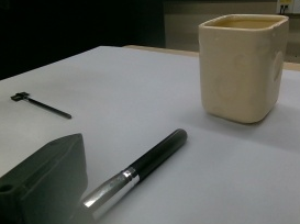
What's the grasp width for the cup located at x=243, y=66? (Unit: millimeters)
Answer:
95 mm
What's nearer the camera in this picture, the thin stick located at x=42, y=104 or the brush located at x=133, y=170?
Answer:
The brush
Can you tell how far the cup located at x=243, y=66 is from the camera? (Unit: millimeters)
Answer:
239 mm
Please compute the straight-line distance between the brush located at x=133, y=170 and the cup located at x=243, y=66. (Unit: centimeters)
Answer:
14.7 cm
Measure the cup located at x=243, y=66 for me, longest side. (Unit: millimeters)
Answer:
134 mm
